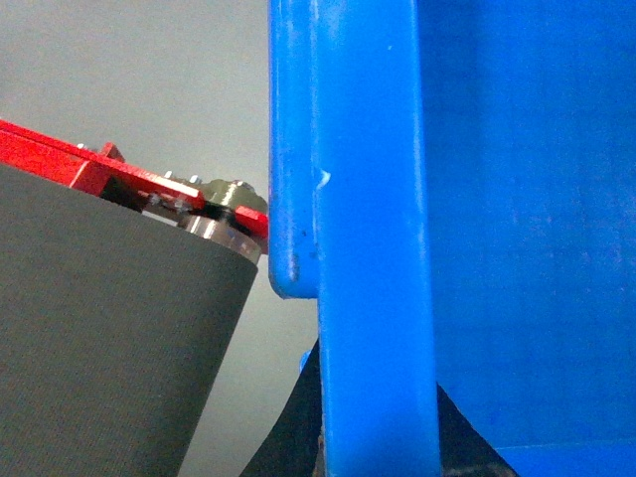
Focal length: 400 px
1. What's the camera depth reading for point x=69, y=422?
roughly 0.254 meters
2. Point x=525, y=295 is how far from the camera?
roughly 0.226 meters
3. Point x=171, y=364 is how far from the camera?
roughly 0.286 meters
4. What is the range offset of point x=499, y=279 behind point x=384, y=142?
roughly 0.164 meters
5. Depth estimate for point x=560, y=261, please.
roughly 0.229 meters
